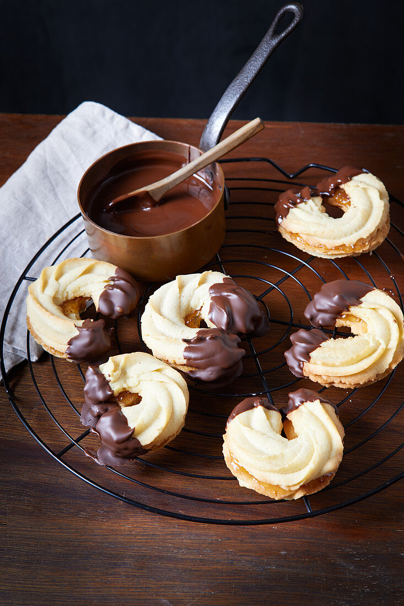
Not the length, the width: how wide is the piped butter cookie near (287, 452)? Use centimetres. I'd say 6.3 centimetres.
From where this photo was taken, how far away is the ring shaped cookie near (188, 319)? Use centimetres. About 51.0 centimetres.
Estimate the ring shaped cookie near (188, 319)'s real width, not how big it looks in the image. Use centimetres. Approximately 7.3 centimetres.
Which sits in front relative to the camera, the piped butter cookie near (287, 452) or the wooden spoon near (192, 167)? The piped butter cookie is closer to the camera.
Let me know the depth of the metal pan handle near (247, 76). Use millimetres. Estimated at 545 millimetres.
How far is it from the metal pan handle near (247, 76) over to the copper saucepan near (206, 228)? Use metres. I get 0.110 metres.
